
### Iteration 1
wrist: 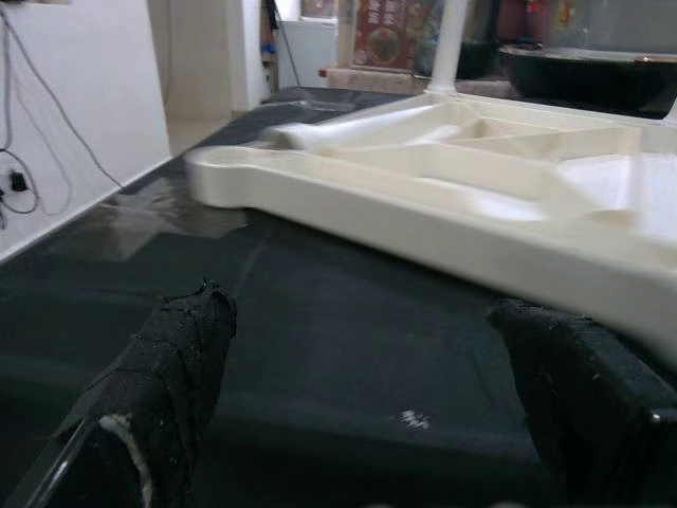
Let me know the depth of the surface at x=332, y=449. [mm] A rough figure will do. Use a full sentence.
Relative to the camera, the surface at x=332, y=449 sits at a depth of 159 mm.
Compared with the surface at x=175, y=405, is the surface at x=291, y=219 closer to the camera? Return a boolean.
False

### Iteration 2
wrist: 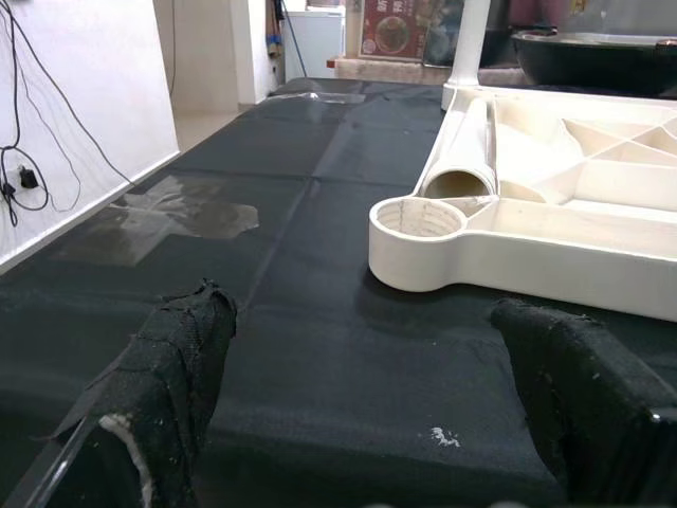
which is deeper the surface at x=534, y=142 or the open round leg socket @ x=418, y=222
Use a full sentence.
Of the surface at x=534, y=142 and the open round leg socket @ x=418, y=222, the more distant from the viewpoint is the surface at x=534, y=142.
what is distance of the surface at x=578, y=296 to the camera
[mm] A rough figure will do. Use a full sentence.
Seen from the camera, the surface at x=578, y=296 lies at a depth of 231 mm.

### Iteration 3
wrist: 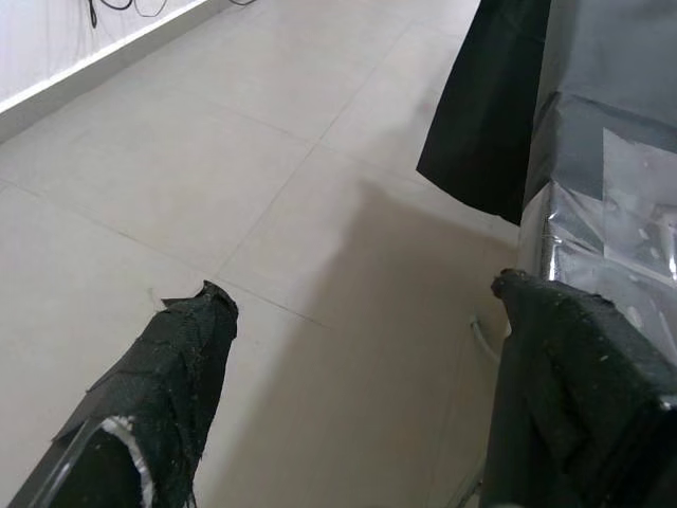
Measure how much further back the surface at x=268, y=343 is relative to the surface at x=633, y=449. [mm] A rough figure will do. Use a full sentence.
The surface at x=268, y=343 is more remote from the camera than the surface at x=633, y=449 by 794 mm.
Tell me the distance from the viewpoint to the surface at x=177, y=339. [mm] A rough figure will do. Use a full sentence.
The estimated depth of the surface at x=177, y=339 from the camera is 73 mm.
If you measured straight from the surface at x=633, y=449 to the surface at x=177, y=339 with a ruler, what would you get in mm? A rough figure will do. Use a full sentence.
A string stretched from the surface at x=633, y=449 to the surface at x=177, y=339 would measure 71 mm.

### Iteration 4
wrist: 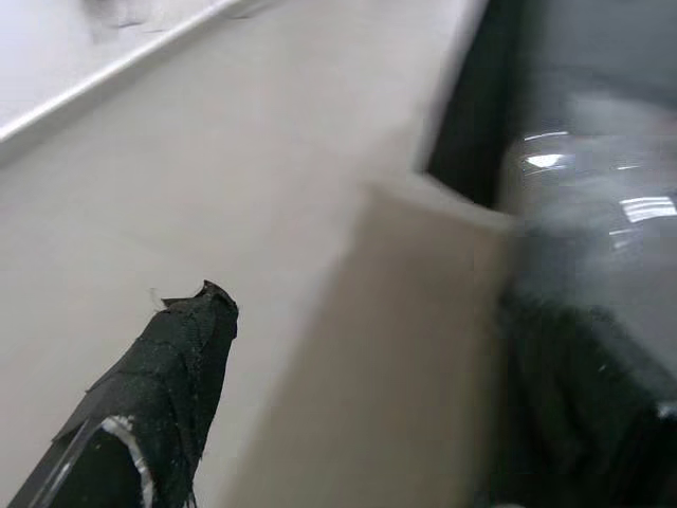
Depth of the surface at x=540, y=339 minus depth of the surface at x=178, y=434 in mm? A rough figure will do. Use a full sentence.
The difference in camera distance, the surface at x=540, y=339 minus the surface at x=178, y=434, is 22 mm.

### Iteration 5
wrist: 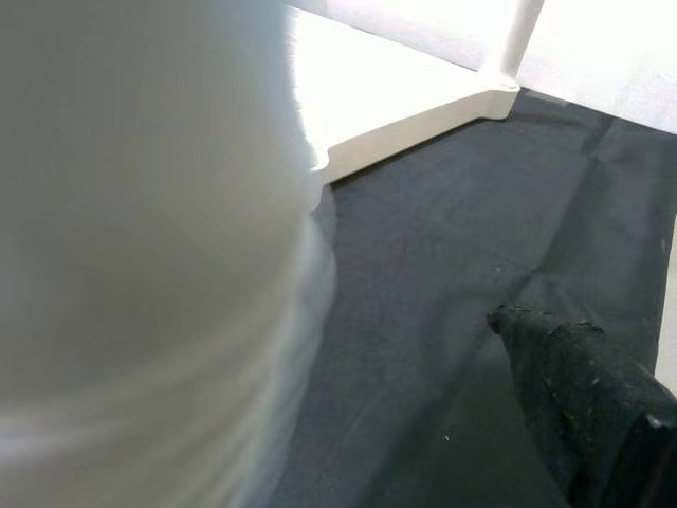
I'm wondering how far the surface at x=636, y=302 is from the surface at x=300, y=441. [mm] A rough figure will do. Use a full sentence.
The 3D distance between the surface at x=300, y=441 and the surface at x=636, y=302 comes to 196 mm.
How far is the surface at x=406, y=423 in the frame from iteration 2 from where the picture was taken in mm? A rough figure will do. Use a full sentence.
The scene depth at the surface at x=406, y=423 in the frame from iteration 2 is 167 mm.
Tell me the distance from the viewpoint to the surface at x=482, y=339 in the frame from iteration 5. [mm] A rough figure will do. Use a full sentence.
From where the picture was taken, the surface at x=482, y=339 in the frame from iteration 5 is about 204 mm away.
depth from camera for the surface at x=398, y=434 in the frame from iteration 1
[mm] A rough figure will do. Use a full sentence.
The distance between the lens and the surface at x=398, y=434 in the frame from iteration 1 is 164 mm.
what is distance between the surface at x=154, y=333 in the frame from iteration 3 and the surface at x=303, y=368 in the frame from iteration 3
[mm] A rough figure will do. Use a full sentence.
Taking depth into account, the surface at x=154, y=333 in the frame from iteration 3 and the surface at x=303, y=368 in the frame from iteration 3 are 788 mm apart.
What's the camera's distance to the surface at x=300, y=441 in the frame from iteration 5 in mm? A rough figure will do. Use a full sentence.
The distance from the camera to the surface at x=300, y=441 in the frame from iteration 5 is 162 mm.
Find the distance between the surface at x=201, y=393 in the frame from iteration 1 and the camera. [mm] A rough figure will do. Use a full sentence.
The estimated depth of the surface at x=201, y=393 in the frame from iteration 1 from the camera is 80 mm.
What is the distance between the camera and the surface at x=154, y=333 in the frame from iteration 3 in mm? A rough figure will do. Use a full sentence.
From where the picture was taken, the surface at x=154, y=333 in the frame from iteration 3 is about 75 mm away.
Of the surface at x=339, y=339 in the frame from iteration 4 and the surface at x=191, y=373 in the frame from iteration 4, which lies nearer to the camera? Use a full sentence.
Between the surface at x=339, y=339 in the frame from iteration 4 and the surface at x=191, y=373 in the frame from iteration 4, the one more in the foreground is the surface at x=191, y=373 in the frame from iteration 4.
